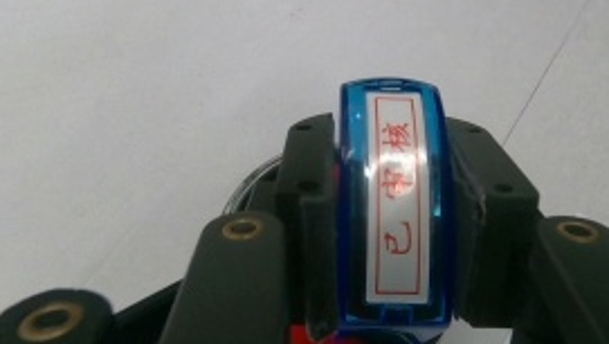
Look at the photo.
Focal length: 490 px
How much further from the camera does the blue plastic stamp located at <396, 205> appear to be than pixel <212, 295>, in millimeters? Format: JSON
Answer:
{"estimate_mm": 21}
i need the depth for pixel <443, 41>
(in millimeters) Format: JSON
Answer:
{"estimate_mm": 176}
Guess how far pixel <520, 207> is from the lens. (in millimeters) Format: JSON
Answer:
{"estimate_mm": 77}
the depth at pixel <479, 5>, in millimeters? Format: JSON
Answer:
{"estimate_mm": 183}
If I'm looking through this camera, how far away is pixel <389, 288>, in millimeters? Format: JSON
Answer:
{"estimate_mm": 86}
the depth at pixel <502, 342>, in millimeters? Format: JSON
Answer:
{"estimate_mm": 135}
